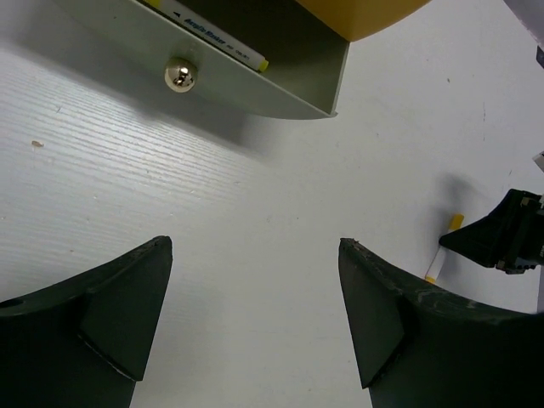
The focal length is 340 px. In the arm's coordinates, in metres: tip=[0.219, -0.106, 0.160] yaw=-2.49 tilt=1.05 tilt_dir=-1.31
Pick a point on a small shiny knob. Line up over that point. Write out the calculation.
Small shiny knob: at (180, 72)
Where the gripper would land: (158, 233)
Error right in the picture: about -0.007 m (measured in the arm's xy plane; from this camera angle, the point appears right of the landing spot)
Error up in the picture: about 0.108 m
Picture right, in the arm's axes = (cos(yaw), sin(yaw)) = (cos(-2.49), sin(-2.49)) = (-0.795, -0.606)
Picture up, in the arm's axes = (-sin(yaw), cos(yaw)) = (0.606, -0.795)
Move = error right * picture right + error up * picture up = -0.007 * (-0.795, -0.606) + 0.108 * (0.606, -0.795) = (0.071, -0.082) m
New position = tip + move = (0.219, -0.106) + (0.071, -0.082) = (0.290, -0.188) m
Distance to move = sqrt(0.071^2 + (-0.082)^2) = 0.108 m
Already lined up (within 0.02 m)? 0.108 >= 0.02, so no
